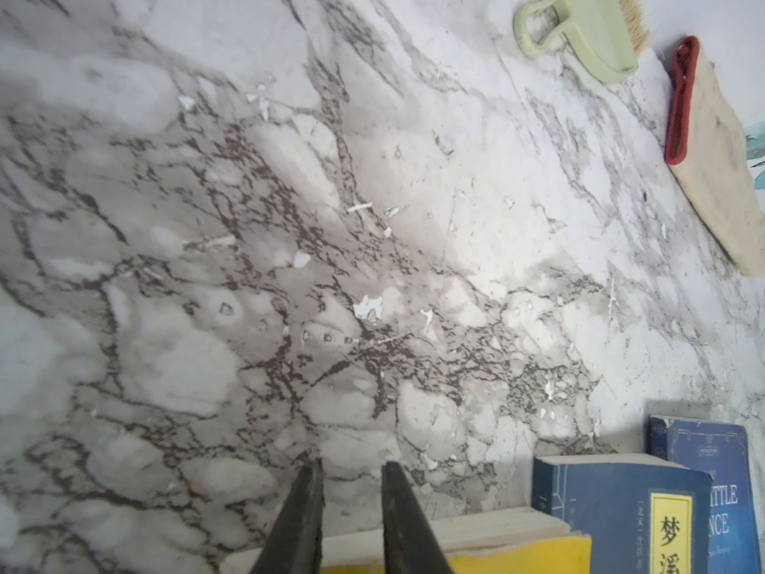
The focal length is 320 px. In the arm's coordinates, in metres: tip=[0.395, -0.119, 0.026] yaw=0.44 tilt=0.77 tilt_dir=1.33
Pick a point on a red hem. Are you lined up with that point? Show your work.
Red hem: pixel (680, 105)
Where the gripper would land, going straight down: (325, 460)
Error right in the image ≈ 0.337 m
Error up in the image ≈ 0.221 m
Image right, in the arm's axes = (cos(yaw), sin(yaw)) = (cos(0.44), sin(0.44)) = (0.905, 0.426)
Image up, in the arm's axes = (-sin(yaw), cos(yaw)) = (-0.426, 0.905)
Move = error right × image right + error up × image up = 0.337 × (0.905, 0.426) + 0.221 × (-0.426, 0.905) = (0.211, 0.344) m
Goal = tip + move = (0.395, -0.119) + (0.211, 0.344) = (0.606, 0.225) m
Length of the move = √(0.211² + 0.344²) = 0.404 m
Lined up (within 0.02 m)? 0.404 ≥ 0.02, so no
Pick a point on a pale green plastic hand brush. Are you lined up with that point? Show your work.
Pale green plastic hand brush: pixel (587, 39)
Where the gripper would land, going straight down: (325, 460)
Error right in the image ≈ 0.176 m
Error up in the image ≈ 0.209 m
Image right, in the arm's axes = (cos(yaw), sin(yaw)) = (cos(0.44), sin(0.44)) = (0.905, 0.426)
Image up, in the arm's axes = (-sin(yaw), cos(yaw)) = (-0.426, 0.905)
Move = error right × image right + error up × image up = 0.176 × (0.905, 0.426) + 0.209 × (-0.426, 0.905) = (0.070, 0.264) m
Goal = tip + move = (0.395, -0.119) + (0.070, 0.264) = (0.465, 0.145) m
Length of the move = √(0.070² + 0.264²) = 0.273 m
Lined up (within 0.02 m)? 0.273 ≥ 0.02, so no
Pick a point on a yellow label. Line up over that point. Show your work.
Yellow label: pixel (671, 534)
Where the gripper would land, going straight down: (325, 460)
Error right in the image ≈ 0.174 m
Error up in the image ≈ -0.054 m
Image right, in the arm's axes = (cos(yaw), sin(yaw)) = (cos(0.44), sin(0.44)) = (0.905, 0.426)
Image up, in the arm's axes = (-sin(yaw), cos(yaw)) = (-0.426, 0.905)
Move = error right × image right + error up × image up = 0.174 × (0.905, 0.426) + (-0.054) × (-0.426, 0.905) = (0.180, 0.025) m
Goal = tip + move = (0.395, -0.119) + (0.180, 0.025) = (0.575, -0.094) m
Length of the move = √(0.180² + 0.025²) = 0.182 m
Lined up before moving (within 0.02 m)? 0.182 ≥ 0.02, so no
